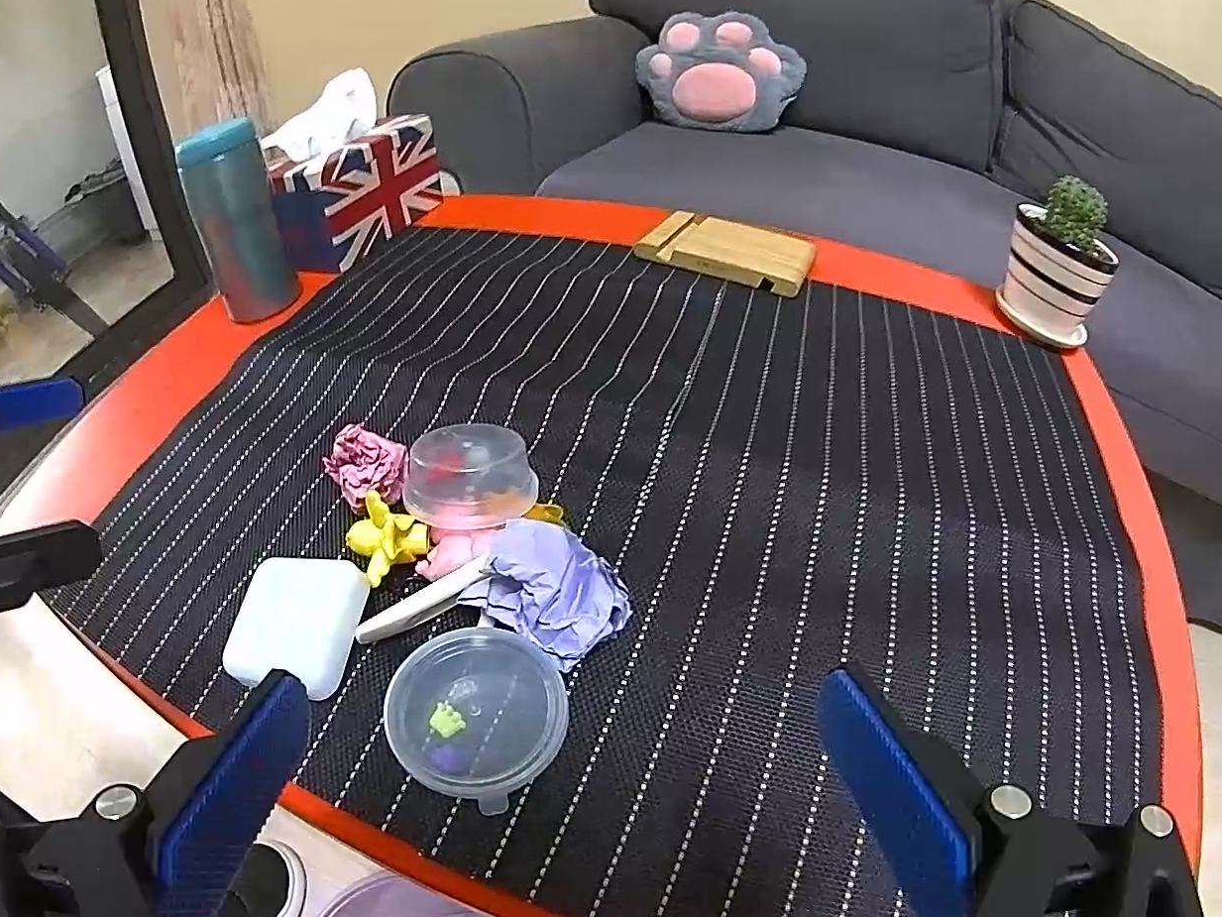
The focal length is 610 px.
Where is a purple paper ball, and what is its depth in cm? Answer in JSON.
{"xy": [556, 590], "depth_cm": 20.0}
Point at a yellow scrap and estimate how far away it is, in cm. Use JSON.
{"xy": [388, 540], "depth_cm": 23.3}
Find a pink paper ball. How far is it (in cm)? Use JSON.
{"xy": [365, 463], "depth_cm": 25.9}
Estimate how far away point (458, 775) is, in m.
0.175
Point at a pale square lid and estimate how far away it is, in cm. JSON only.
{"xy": [298, 622], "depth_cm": 21.7}
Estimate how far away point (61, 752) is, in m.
0.649
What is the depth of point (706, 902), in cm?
16.0
